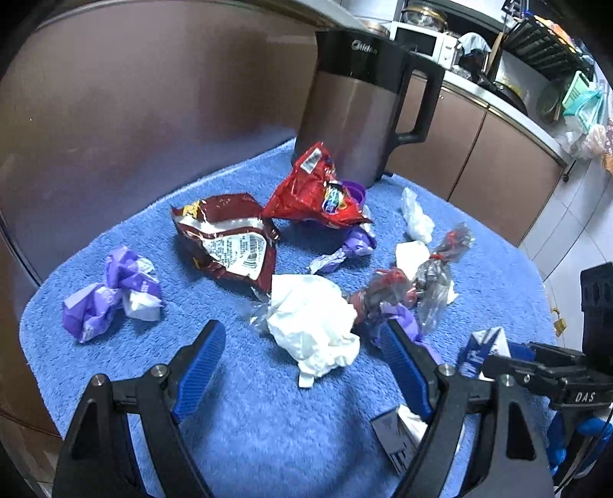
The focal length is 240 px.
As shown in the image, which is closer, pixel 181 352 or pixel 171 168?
pixel 181 352

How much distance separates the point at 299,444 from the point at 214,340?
88 millimetres

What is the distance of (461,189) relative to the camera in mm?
847

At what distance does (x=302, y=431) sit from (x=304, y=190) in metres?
0.19

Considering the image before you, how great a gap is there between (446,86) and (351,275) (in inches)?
38.27

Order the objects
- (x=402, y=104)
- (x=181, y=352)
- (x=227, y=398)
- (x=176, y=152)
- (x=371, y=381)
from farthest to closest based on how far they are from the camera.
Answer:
(x=402, y=104)
(x=176, y=152)
(x=371, y=381)
(x=227, y=398)
(x=181, y=352)

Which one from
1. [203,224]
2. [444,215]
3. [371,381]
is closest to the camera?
[371,381]

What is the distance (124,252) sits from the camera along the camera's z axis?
133mm

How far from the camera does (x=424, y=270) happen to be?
0.639 feet

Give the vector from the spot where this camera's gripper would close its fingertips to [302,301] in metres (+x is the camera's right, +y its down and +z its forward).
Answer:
(0.000, -0.008, 0.010)

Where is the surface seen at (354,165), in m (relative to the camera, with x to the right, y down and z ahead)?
(0.075, -0.134, 0.318)

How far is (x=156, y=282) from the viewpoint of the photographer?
15.0 cm

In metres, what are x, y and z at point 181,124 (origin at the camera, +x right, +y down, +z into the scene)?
(-0.151, -0.165, 0.229)

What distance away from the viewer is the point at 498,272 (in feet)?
0.88

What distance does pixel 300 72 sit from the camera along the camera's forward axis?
1.141ft

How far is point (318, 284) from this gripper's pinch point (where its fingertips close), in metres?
0.03

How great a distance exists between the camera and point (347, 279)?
0.704ft

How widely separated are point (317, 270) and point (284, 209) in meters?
0.06

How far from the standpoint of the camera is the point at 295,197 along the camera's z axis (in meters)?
0.21

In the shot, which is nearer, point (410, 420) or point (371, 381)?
point (410, 420)

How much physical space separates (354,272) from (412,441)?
0.16 metres

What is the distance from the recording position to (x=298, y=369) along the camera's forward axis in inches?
5.89

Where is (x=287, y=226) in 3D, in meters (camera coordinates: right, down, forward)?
(-0.017, -0.034, 0.254)

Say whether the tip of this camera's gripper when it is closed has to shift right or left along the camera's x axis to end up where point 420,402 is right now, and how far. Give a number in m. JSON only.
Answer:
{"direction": "right", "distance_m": 0.042}

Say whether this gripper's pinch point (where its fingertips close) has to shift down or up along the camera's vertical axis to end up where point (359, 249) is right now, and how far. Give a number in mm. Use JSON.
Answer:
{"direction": "up", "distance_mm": 42}

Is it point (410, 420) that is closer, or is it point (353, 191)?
point (410, 420)

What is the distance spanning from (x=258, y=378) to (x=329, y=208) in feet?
0.50
